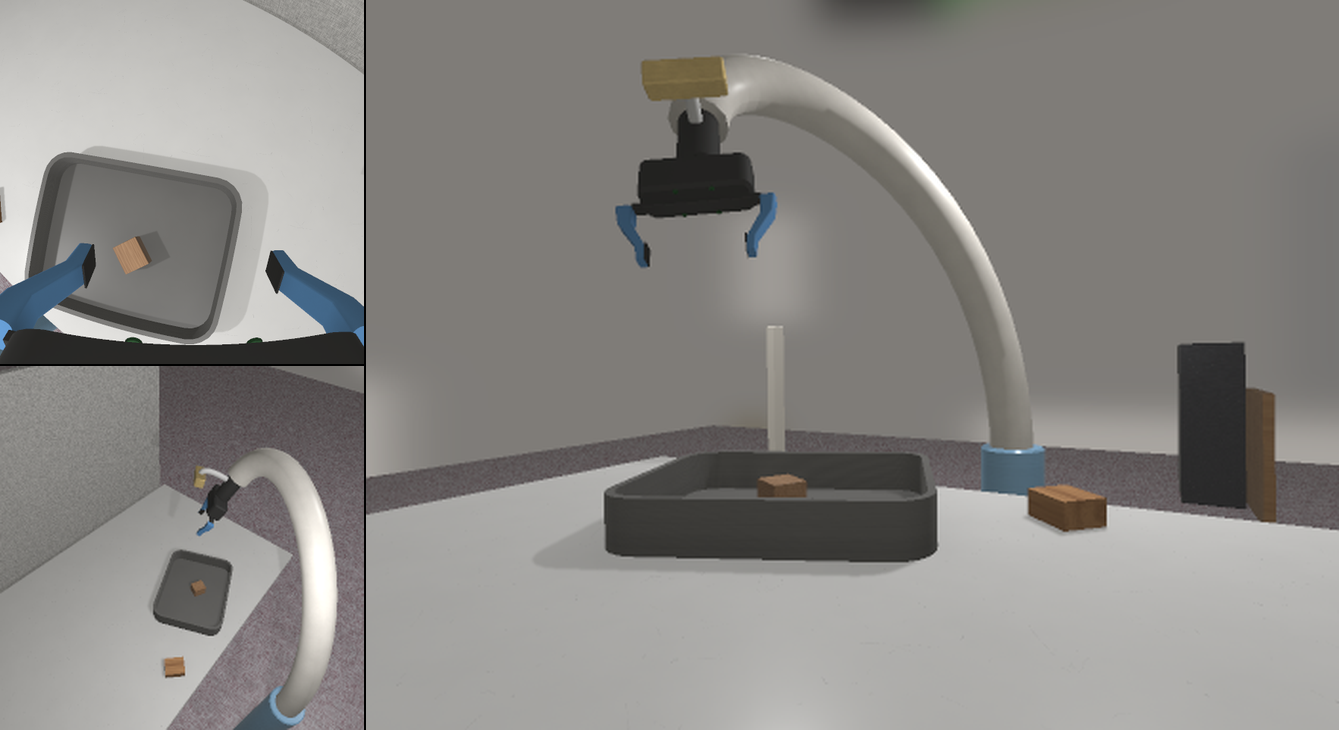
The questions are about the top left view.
Lateral offset direction of the block at pixel <132, 254> relative to the TCP: left or right?
left
how far away is the block at pixel <132, 254> from the camera in this shot
Roughly is fine.
roughly 34 cm
